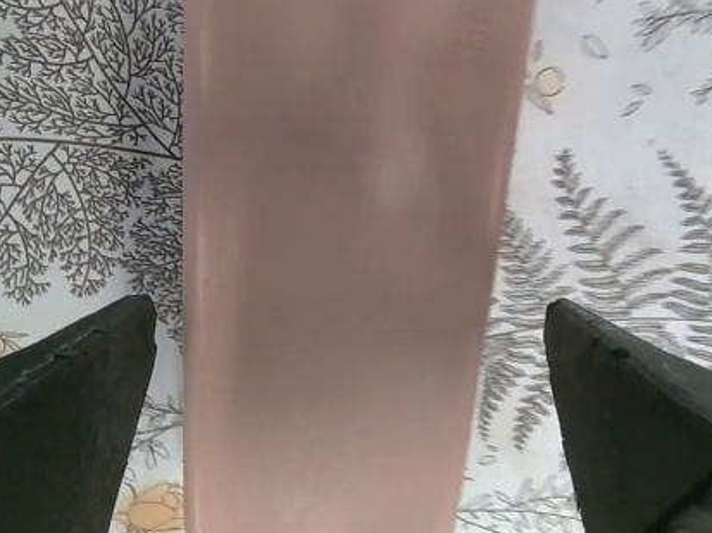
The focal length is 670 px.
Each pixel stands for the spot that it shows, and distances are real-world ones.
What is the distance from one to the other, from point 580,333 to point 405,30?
2.60 inches

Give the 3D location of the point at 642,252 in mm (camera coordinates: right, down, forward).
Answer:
(81, -4, 190)

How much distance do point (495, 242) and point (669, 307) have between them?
0.080 metres

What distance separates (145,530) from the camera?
20.1 cm

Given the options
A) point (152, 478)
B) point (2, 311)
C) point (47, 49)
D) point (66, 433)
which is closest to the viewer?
point (66, 433)

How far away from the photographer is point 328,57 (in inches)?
4.97

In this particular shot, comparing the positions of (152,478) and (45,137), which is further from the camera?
(152,478)

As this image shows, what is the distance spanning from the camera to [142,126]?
0.158m

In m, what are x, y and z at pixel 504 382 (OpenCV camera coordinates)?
(0.043, 0.034, 0.200)

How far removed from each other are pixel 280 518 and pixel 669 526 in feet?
0.324

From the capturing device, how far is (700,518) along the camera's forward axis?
0.276 ft

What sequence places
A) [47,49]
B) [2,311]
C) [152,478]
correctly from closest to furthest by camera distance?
[47,49] < [2,311] < [152,478]

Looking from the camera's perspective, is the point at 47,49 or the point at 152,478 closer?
the point at 47,49

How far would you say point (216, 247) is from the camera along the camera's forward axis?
139mm

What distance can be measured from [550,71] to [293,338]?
0.303ft

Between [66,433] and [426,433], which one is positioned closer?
[66,433]

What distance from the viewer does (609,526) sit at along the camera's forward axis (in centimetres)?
11.4

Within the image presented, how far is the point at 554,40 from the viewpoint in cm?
16.5

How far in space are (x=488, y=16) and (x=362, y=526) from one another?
124mm

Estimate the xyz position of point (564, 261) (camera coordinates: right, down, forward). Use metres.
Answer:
(0.058, -0.002, 0.188)

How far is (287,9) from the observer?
0.122 metres

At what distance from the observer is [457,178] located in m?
0.140

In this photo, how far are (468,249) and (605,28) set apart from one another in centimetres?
7.0
